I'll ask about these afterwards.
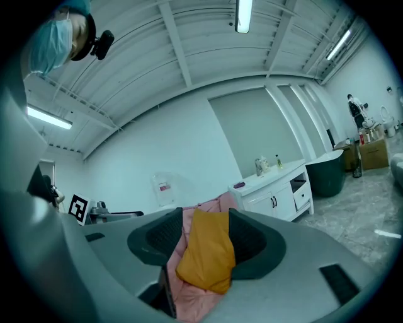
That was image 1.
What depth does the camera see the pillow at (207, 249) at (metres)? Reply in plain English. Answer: Approximately 0.4 m.
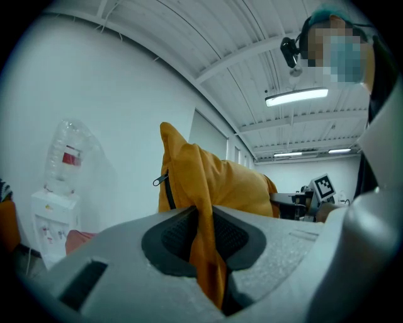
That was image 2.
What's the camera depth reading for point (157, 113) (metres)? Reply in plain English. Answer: Maybe 1.0 m.
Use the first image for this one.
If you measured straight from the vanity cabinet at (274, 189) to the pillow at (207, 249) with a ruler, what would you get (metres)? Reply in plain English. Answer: Approximately 0.9 m.
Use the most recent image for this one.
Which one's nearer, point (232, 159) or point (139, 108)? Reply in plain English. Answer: The closer one is point (139, 108).
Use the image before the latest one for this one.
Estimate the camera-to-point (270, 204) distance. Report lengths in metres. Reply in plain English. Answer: Its depth is about 0.9 m.
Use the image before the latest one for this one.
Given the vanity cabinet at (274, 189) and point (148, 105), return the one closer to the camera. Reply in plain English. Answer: Looks like the vanity cabinet at (274, 189).
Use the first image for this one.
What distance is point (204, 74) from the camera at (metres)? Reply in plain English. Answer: About 1.5 m.
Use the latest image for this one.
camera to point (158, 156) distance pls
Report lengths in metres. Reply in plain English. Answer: Close to 1.0 m.
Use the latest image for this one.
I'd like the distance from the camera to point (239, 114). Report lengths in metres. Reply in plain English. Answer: Looks like 2.3 m.
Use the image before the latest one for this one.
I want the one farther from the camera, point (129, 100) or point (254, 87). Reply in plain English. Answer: Point (254, 87) sits farther back.
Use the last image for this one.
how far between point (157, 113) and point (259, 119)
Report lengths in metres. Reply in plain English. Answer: Roughly 2.5 m.
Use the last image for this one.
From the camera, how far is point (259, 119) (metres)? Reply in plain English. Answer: That's 2.3 m.
